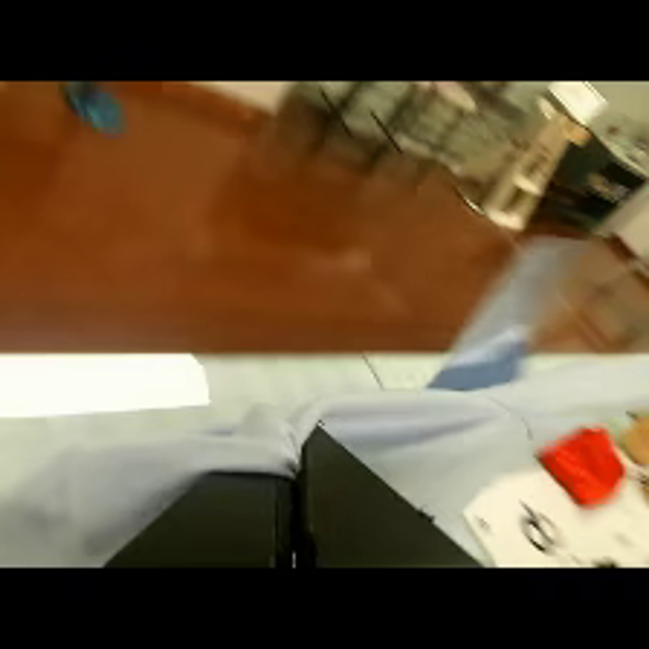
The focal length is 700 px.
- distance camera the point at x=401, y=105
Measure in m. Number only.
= 5.572
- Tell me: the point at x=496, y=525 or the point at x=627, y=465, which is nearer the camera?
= point at x=496, y=525
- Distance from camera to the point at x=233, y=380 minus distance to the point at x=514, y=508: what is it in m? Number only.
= -0.200
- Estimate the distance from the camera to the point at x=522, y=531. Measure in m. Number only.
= 1.140
